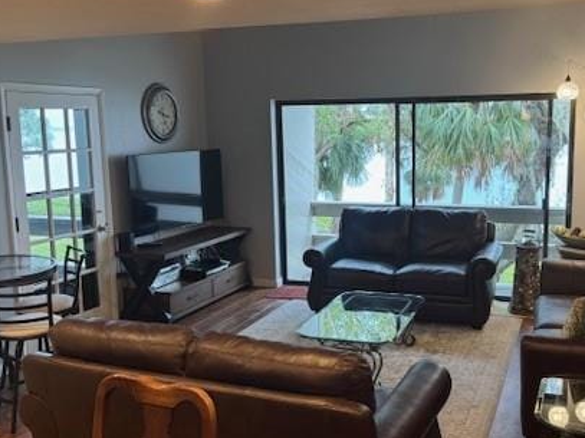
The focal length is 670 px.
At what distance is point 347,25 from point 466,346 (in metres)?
3.32

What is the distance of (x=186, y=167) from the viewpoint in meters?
6.51

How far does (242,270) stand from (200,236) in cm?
71

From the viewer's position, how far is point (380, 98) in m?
6.48

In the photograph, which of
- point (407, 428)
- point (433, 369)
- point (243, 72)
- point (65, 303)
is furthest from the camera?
point (243, 72)

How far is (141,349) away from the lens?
2.67 metres

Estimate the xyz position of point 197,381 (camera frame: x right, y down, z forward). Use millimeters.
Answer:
(-346, 600, 2509)

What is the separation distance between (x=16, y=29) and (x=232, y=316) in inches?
141

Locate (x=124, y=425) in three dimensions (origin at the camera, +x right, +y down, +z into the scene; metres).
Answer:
(-0.64, 0.79, 2.62)

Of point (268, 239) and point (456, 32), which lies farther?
point (268, 239)

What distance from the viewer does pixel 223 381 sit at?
2.48 metres

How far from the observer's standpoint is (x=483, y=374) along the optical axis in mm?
4469

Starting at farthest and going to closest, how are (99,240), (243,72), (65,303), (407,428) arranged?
(243,72) → (99,240) → (65,303) → (407,428)

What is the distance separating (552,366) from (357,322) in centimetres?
158

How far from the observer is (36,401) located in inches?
112

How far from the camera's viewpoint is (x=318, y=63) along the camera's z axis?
667 centimetres

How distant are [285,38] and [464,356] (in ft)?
12.1

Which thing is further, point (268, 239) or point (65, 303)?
point (268, 239)

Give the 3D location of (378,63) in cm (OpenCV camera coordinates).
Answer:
(84, -151, 640)

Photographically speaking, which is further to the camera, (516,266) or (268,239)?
(268,239)

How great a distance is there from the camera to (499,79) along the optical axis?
5.94m

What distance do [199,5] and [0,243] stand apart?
3.09 meters

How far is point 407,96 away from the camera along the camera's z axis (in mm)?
6352
